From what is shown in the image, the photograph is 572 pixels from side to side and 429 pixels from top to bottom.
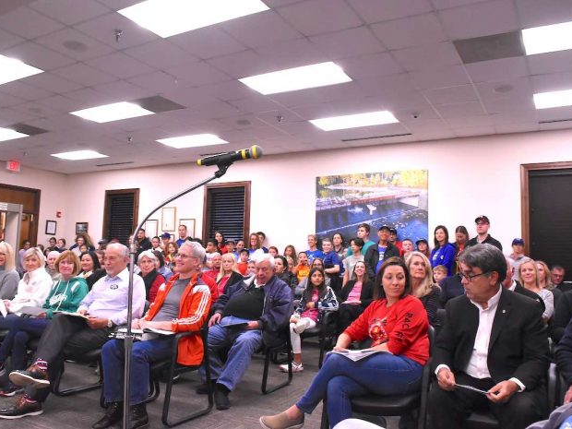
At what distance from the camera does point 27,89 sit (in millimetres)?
6220

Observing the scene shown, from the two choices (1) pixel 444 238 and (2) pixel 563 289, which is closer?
(2) pixel 563 289

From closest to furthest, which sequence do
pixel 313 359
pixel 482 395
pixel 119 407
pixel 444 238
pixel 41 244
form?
pixel 482 395 → pixel 119 407 → pixel 313 359 → pixel 444 238 → pixel 41 244

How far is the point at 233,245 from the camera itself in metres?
9.63

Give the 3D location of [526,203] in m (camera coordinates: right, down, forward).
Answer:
(3.69, -0.17, 7.40)

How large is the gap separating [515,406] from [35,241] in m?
12.1

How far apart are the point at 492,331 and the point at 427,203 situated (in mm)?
6044

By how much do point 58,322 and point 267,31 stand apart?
304 cm

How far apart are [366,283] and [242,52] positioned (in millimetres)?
2870

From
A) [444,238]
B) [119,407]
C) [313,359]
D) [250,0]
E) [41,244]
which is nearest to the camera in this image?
[119,407]

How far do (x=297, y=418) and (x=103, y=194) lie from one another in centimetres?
1071

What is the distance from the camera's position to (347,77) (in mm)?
5533

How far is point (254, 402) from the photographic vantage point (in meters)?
3.51

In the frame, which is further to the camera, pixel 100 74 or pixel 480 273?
pixel 100 74

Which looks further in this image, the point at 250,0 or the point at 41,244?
the point at 41,244

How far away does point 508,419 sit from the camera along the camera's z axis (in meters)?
2.06

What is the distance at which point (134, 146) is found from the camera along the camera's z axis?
9.15m

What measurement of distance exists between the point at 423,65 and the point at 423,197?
342cm

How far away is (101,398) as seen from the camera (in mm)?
3369

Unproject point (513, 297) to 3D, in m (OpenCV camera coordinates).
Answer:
(1.09, 0.40, 2.31)

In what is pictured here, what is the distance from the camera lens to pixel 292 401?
11.7 ft

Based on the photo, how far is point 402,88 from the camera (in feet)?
19.0

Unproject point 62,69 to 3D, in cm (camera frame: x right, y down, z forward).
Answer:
(-257, -167, 553)
